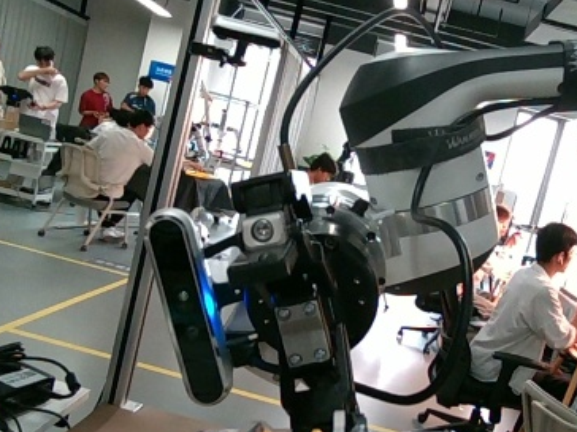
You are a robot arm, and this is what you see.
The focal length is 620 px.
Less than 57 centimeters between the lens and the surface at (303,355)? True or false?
True

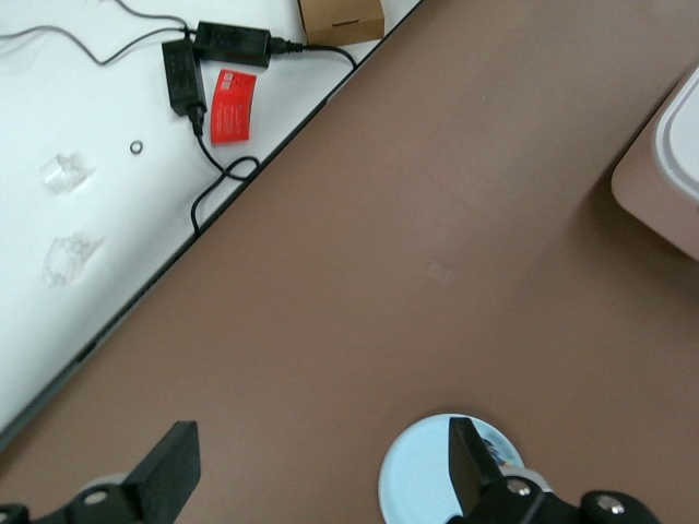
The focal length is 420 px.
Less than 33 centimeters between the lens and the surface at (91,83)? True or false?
False

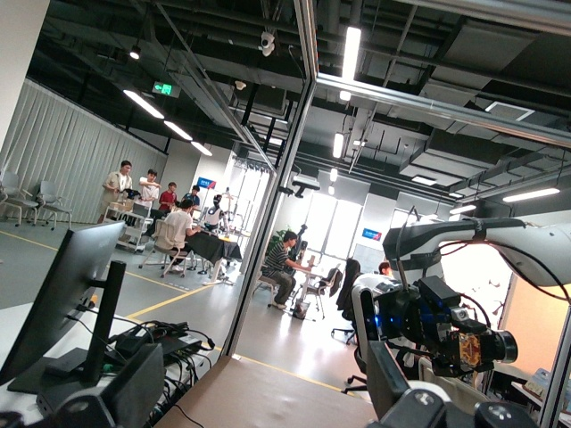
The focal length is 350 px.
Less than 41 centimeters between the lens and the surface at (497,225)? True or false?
False

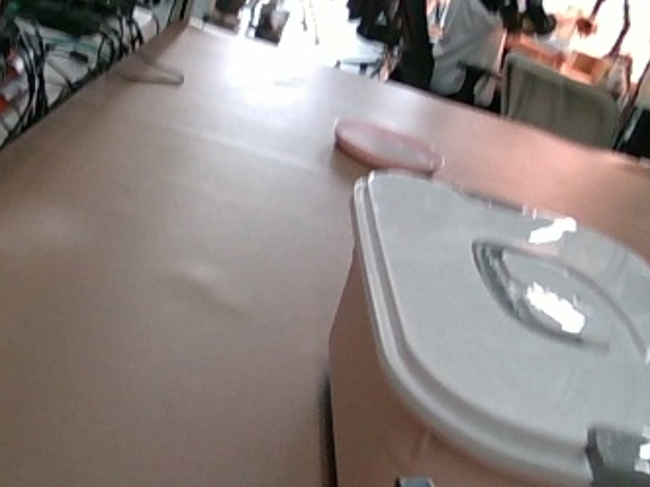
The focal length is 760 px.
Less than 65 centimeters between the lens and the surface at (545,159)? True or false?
False

